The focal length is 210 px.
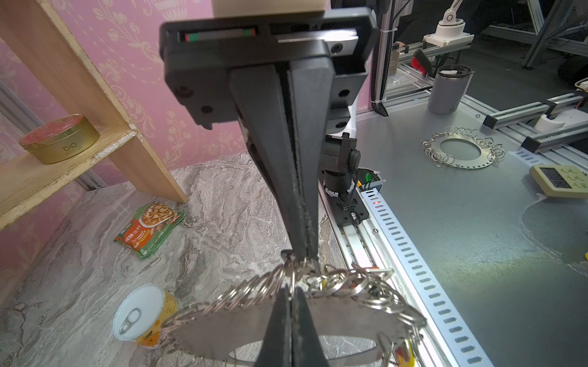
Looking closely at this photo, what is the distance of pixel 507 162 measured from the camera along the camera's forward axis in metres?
0.478

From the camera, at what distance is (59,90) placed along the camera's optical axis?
40.8 centimetres

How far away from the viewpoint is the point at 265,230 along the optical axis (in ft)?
1.499

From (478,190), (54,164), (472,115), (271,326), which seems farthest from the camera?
(472,115)

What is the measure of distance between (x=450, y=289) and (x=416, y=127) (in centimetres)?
44.7

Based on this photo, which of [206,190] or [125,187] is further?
[125,187]

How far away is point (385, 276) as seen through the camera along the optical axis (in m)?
0.108

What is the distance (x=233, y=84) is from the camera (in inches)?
3.32

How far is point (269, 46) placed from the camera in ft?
0.289

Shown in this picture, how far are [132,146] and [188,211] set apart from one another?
0.184m

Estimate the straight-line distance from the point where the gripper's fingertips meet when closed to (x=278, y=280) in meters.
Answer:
0.011

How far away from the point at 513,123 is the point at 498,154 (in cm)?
15.6

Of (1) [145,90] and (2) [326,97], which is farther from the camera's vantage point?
(1) [145,90]

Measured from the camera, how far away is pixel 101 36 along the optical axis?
0.493 m

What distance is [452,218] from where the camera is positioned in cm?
40.6

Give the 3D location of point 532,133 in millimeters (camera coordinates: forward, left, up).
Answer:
(528, -618, 112)

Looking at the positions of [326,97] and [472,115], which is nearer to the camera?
[326,97]

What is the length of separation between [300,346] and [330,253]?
354mm

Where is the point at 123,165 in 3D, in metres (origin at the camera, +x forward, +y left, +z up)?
(0.538, 0.438, 0.036)

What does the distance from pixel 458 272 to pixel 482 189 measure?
20.8 centimetres

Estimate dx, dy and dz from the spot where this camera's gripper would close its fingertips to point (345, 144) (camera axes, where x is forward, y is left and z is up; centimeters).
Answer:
(27.8, -9.8, 11.1)

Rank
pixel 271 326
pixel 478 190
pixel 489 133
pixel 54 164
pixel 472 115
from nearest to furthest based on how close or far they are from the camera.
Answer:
pixel 271 326, pixel 54 164, pixel 478 190, pixel 489 133, pixel 472 115

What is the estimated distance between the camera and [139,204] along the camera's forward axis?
1.916 ft

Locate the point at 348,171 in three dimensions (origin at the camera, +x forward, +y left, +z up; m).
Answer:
(0.400, -0.110, 0.016)

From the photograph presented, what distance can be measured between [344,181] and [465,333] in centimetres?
28.5

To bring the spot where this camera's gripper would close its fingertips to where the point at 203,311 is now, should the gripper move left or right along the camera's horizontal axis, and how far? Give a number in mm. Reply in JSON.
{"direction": "left", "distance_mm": 48}

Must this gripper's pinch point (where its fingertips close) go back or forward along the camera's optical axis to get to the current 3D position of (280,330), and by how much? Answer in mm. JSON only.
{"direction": "back", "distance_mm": 26}
